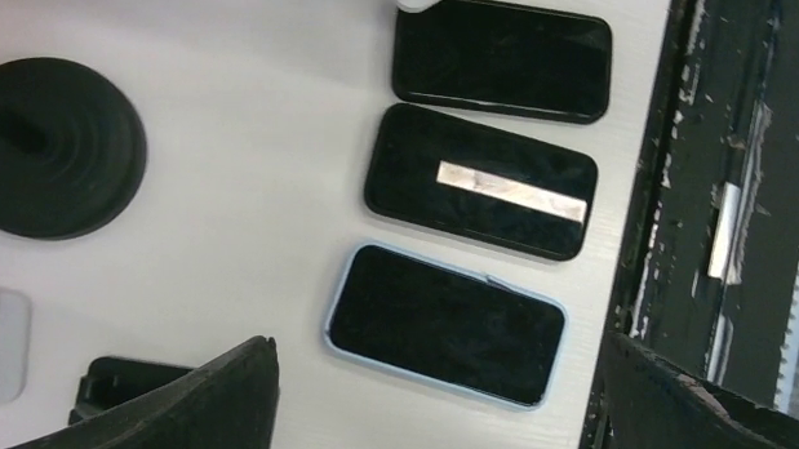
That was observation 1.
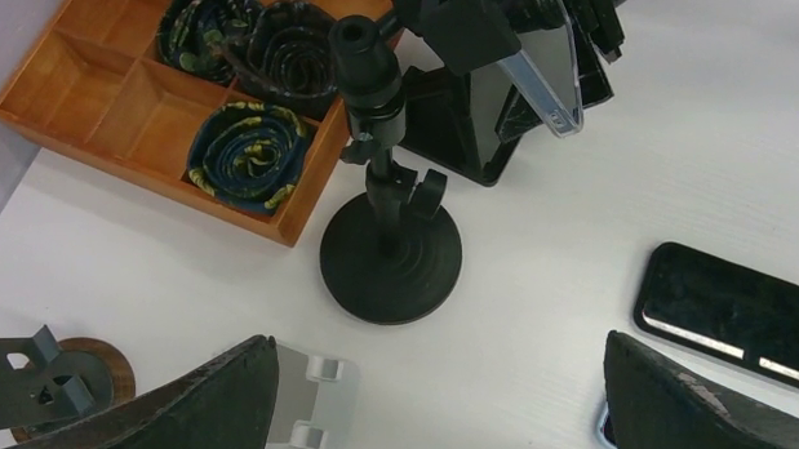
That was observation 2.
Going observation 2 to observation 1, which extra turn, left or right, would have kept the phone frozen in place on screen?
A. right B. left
B

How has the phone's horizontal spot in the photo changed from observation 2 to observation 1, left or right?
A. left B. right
A

